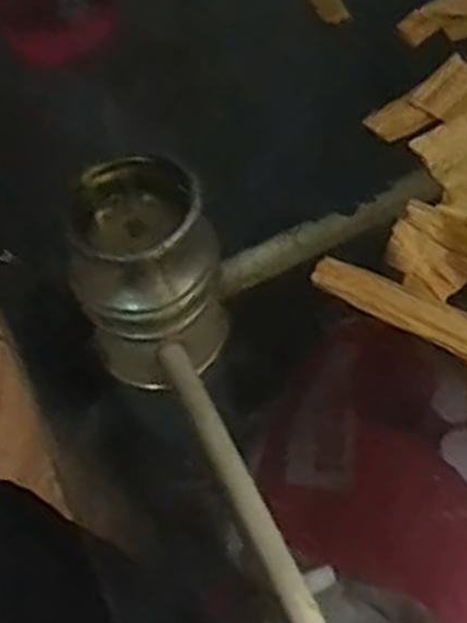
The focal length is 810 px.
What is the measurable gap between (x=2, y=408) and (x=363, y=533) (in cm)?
25.7

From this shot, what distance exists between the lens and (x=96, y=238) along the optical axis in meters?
0.443

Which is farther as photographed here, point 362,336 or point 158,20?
point 362,336

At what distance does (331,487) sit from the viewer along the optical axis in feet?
1.908

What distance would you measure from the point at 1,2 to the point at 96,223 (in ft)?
0.463

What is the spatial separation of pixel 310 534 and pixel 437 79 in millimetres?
322

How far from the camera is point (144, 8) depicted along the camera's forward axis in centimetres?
52.7

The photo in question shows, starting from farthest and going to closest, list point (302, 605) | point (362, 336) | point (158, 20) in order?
point (362, 336)
point (158, 20)
point (302, 605)

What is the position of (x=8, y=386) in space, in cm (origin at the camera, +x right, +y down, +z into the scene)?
(-12.0, 3.8, 45.7)

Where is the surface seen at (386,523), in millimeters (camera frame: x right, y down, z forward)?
(104, 141, 565)

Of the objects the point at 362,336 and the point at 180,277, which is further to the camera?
the point at 362,336

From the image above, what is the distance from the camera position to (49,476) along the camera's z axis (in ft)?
1.678

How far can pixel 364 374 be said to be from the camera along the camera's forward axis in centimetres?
58.8

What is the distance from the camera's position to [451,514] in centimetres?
55.5

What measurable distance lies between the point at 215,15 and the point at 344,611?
1.340ft

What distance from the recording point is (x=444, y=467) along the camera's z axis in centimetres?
55.8

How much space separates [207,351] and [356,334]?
0.471ft

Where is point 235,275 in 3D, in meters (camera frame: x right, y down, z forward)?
(0.002, -0.022, 0.484)

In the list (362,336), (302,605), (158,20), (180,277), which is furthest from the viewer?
(362,336)

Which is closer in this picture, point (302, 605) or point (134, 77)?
point (302, 605)

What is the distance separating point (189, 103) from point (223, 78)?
0.108 feet

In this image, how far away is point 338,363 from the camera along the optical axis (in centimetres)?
60.3

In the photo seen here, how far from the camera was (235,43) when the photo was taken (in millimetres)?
591
